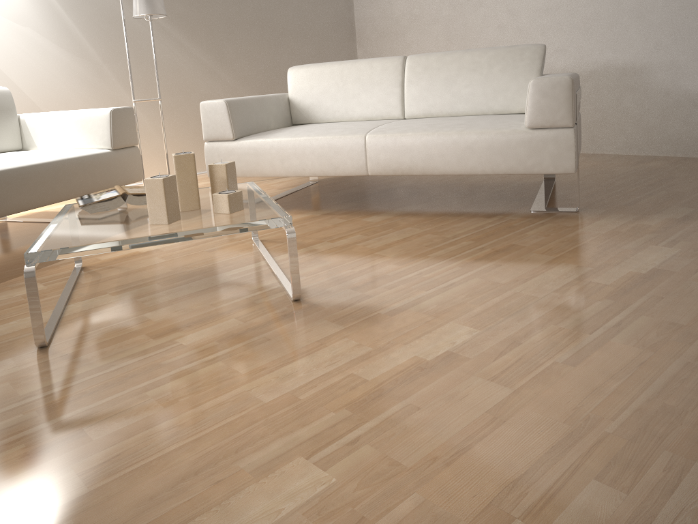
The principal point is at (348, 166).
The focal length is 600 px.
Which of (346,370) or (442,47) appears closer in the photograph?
(346,370)

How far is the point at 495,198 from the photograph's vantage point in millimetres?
2930

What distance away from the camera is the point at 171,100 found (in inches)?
175

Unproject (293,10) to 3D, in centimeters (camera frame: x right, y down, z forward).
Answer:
(-48, -134, 515)

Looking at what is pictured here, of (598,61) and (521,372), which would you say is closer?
(521,372)

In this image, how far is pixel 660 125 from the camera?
12.4 ft

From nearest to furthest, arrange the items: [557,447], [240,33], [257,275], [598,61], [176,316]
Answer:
[557,447] < [176,316] < [257,275] < [598,61] < [240,33]

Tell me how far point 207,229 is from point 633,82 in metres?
3.22

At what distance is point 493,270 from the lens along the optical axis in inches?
73.7

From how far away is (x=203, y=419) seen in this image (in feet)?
3.76

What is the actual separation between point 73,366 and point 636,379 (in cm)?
125

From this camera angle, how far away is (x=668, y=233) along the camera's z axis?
83.5 inches

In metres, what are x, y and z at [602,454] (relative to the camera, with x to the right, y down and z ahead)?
(0.41, 0.46, 0.96)

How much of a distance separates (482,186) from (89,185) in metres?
1.99

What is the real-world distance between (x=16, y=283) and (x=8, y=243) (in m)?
0.74

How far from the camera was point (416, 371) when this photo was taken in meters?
1.27

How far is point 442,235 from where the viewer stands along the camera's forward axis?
2324mm

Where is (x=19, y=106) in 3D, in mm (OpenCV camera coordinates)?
(-2073, -375, 3754)

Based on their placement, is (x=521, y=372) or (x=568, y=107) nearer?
(x=521, y=372)

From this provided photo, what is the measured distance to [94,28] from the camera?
4.03 metres

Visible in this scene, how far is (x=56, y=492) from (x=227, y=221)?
84 centimetres

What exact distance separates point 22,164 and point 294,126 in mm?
1344

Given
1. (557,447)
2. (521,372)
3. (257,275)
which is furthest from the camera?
(257,275)
